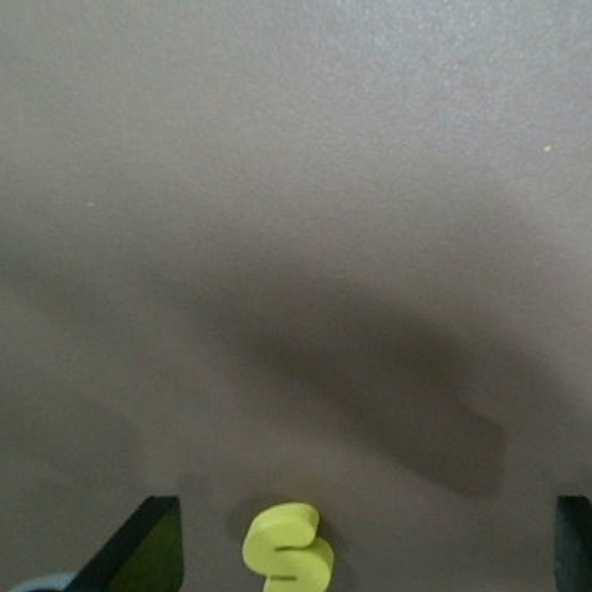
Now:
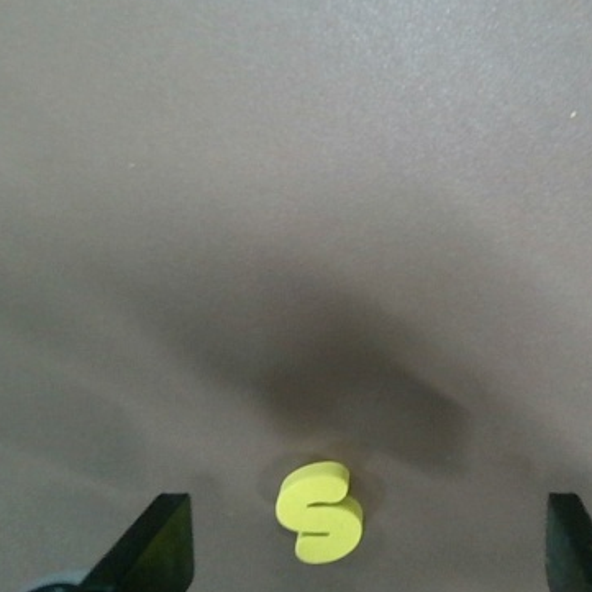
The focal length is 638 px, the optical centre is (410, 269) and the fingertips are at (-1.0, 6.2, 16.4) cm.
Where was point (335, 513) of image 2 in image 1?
[303, 558]
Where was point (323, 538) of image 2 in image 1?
[291, 582]
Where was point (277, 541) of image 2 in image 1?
[246, 584]
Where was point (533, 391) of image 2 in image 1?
[509, 434]
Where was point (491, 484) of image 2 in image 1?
[466, 528]
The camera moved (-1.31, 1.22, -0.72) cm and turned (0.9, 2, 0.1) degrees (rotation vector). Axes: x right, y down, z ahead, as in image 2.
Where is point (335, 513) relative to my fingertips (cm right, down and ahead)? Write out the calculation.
Same point in image 1: (303, 558)
Lens distortion: small
Corrected for the turn = (303, 558) rotated by (-0.9, -2, -0.1) degrees = (280, 572)
Parallax in y = 572 - 513 = 59 px
Pixels from centre = 572 - 269 = 303 px
Depth = (focal length * move down - pixels from centre * move ahead) / parallax = (638 * 1.22 - 303 * (-0.72)) / 59 = (778.36 - (-218.16)) / 59 = 996.52 / 59 = 16.9 cm
Right of the camera = (x - centre x) * depth / focal length = (335 - 410) * 16.9 / 638 = -2.0 cm
Down from the camera = (y - centre y) * depth / focal length = (513 - 269) * 16.9 / 638 = 6.5 cm
From the fingertips = (right, down, depth) - fingertips = (-2.0, 6.5, 16.9) - (-1.0, 6.2, 16.4) = (-1.0, 0.3, 0.5) cm
Between the fingers? yes
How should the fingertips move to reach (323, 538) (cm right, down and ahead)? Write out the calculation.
Same point in image 1: (291, 582)
Lens distortion: small
Corrected for the turn = (291, 582) rotated by (-0.9, -2, -0.1) degrees = (267, 597)
Parallax in y = 597 - 538 = 59 px
Pixels from centre = 597 - 269 = 328 px
Depth = (focal length * move down - pixels from centre * move ahead) / parallax = (638 * 1.22 - 328 * (-0.72)) / 59 = (778.36 - (-236.16)) / 59 = 1014.52 / 59 = 17.2 cm
Right of the camera = (x - centre x) * depth / focal length = (323 - 410) * 17.2 / 638 = -2.3 cm
Down from the camera = (y - centre y) * depth / focal length = (538 - 269) * 17.2 / 638 = 7.3 cm
From the fingertips = (right, down, depth) - fingertips = (-2.3, 7.3, 17.2) - (-1.0, 6.2, 16.4) = (-1.3, 1.1, 0.8) cm
Between the fingers? maybe
